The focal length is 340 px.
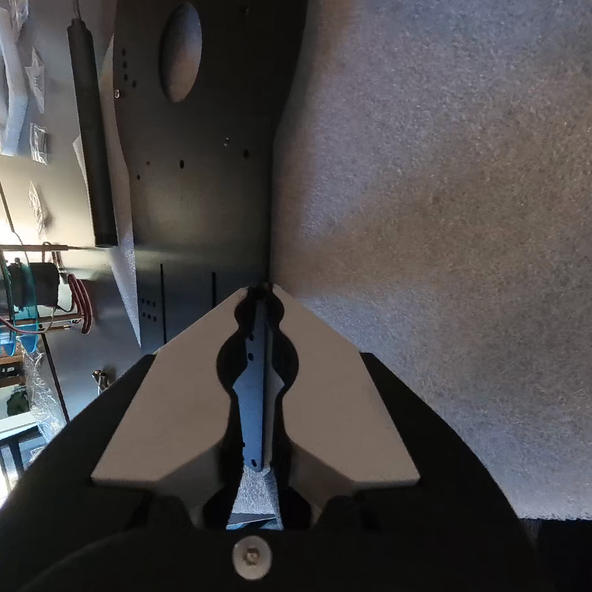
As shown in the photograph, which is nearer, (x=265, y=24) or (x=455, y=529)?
(x=455, y=529)

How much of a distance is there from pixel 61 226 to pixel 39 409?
0.296 meters

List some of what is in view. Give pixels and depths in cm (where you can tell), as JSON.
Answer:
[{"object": "long black plate", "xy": [204, 186], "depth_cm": 17.2}, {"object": "motor", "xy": [2, 301], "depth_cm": 27.0}, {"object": "grey foam sheet", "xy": [472, 222], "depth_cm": 10.5}, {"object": "white foam tray", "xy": [6, 90]}]

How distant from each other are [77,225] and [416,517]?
369 mm

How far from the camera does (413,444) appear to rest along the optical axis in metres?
0.071

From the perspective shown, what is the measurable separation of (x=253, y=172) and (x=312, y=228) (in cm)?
3.8

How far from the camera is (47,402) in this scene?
0.452 meters

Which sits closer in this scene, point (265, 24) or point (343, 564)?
point (343, 564)

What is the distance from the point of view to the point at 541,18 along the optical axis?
0.305 ft

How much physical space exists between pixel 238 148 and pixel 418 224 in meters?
0.086

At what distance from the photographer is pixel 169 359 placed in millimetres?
90

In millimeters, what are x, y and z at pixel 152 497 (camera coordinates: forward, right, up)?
(58, -26, -37)

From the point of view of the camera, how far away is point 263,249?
0.497 feet

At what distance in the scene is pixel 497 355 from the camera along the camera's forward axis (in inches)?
4.03

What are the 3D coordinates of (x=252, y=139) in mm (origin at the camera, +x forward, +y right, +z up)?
(148, -20, 66)

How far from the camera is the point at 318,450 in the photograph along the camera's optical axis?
6.8 cm

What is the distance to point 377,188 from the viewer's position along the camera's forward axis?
121 mm
